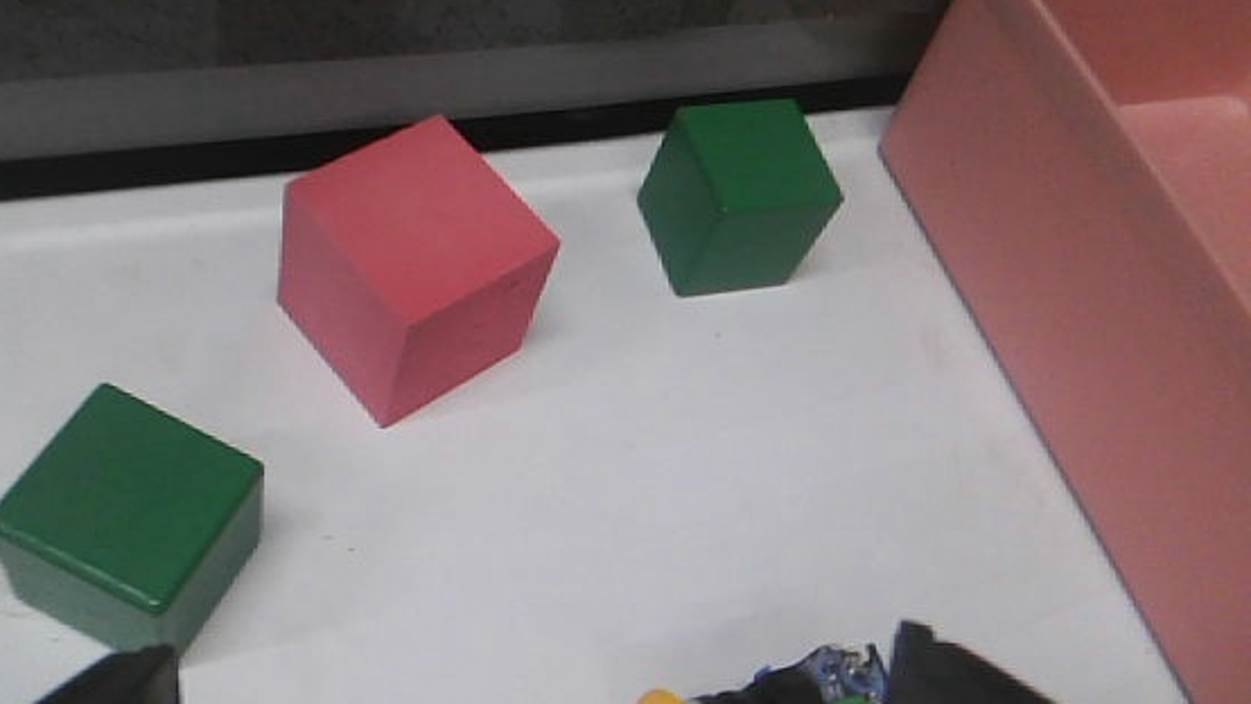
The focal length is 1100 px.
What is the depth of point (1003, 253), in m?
0.417
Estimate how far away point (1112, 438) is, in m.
0.383
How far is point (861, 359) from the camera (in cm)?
41.9
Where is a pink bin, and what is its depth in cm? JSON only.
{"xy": [1066, 141], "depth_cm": 37.5}
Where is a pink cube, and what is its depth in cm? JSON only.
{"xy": [416, 258], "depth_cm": 32.2}
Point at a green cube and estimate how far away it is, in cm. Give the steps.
Location: (129, 524)
Endpoints: (72, 626), (179, 419)
Size in pixels = √((179 − 72)² + (626 − 419)²) = 233 px
True size ≈ 6.3 cm
Distance = focal length × true size ÷ size in pixels = 1100 × 6.3 ÷ 233 = 29.7 cm
